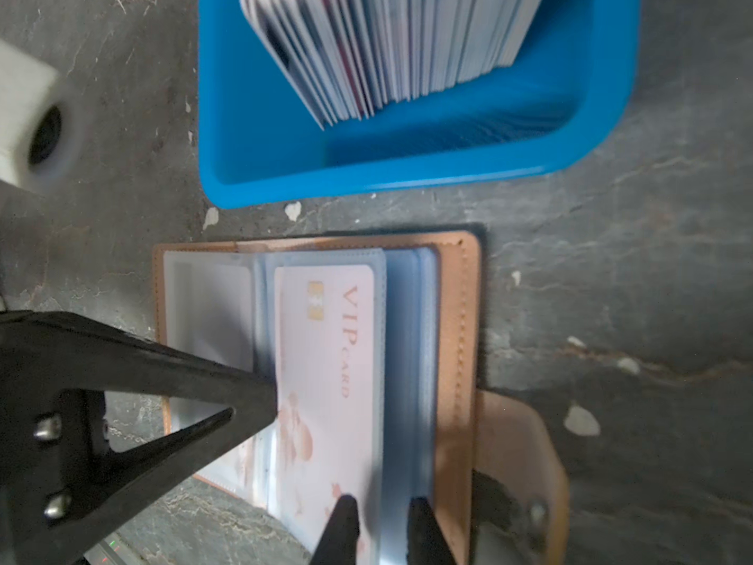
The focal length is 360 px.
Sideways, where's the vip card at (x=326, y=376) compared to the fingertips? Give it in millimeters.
20 millimeters to the left
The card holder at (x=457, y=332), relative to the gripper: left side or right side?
right
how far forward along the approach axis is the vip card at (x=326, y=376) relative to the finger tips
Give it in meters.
0.030 meters
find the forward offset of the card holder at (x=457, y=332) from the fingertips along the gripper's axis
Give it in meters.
0.026 meters
